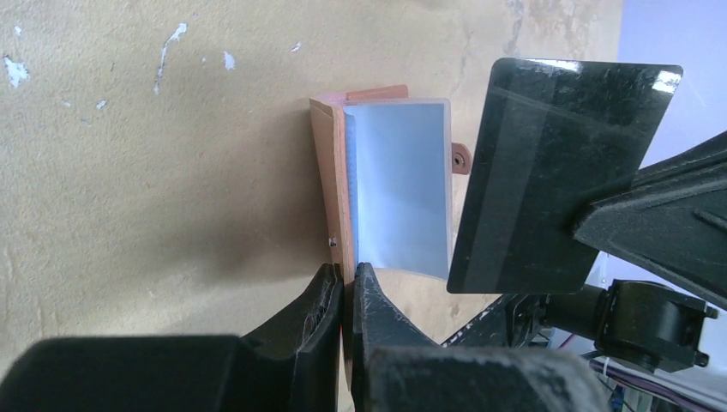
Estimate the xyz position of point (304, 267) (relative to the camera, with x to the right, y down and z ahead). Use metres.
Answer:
(-0.036, 0.032, 0.206)

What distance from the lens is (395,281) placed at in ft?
0.868

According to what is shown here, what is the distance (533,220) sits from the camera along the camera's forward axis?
0.125 m

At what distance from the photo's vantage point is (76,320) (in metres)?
0.136

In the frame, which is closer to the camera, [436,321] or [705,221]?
[705,221]

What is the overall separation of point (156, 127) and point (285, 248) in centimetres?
8.3

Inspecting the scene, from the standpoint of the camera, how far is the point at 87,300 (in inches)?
5.40

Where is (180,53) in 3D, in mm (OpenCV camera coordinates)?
(-76, -62, 146)

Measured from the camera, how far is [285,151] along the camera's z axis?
0.610ft

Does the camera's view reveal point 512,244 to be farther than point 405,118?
No

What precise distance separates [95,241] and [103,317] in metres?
0.030

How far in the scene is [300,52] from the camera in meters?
0.184

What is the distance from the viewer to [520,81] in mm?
101

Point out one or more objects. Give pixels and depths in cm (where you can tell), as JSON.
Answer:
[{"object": "open card holder", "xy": [328, 176]}, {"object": "dark credit card", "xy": [549, 172], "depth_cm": 11.6}]

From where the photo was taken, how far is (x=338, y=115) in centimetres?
12.9

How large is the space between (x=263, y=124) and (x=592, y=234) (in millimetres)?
145

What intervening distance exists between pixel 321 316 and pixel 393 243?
7.9 cm

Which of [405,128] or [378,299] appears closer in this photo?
[378,299]
